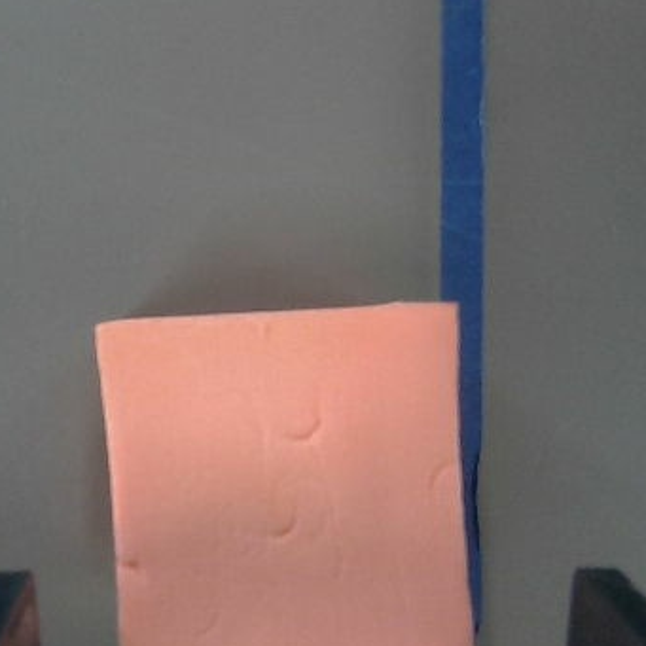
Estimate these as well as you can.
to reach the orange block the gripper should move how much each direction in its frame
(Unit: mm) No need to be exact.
4 millimeters left, then 32 millimeters up, then 12 millimeters back
